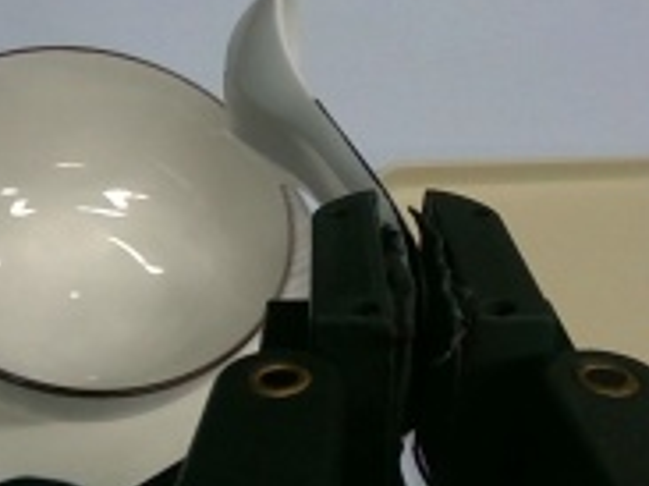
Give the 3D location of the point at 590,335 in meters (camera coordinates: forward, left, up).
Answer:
(0.350, -0.121, -0.042)

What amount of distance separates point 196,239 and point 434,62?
0.201 m

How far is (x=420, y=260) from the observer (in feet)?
0.329

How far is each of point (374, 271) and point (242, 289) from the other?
0.517 ft

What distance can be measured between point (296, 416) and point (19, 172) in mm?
205

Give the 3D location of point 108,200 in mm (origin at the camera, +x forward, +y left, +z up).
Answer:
(265, 75, 15)

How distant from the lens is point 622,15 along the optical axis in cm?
51.0

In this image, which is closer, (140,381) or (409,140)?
(140,381)

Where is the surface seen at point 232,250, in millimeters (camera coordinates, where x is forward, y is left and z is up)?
(252, 30, -2)

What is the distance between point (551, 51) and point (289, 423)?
0.434 meters

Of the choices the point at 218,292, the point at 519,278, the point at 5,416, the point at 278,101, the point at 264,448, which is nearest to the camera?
the point at 264,448

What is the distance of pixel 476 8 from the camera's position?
0.448 meters

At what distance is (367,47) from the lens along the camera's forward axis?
0.393m

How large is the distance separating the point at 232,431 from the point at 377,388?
0.062 feet

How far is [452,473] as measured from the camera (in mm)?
82

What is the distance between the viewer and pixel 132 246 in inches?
10.58

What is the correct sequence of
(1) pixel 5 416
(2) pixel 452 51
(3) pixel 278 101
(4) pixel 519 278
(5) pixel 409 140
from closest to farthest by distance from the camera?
(4) pixel 519 278 < (3) pixel 278 101 < (1) pixel 5 416 < (5) pixel 409 140 < (2) pixel 452 51

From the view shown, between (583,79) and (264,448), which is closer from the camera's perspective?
(264,448)

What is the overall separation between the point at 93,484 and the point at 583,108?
13.35 inches

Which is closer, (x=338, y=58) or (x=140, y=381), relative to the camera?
(x=140, y=381)

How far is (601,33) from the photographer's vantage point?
0.488 meters

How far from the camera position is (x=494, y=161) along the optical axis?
0.369 metres

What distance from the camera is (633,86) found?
470mm
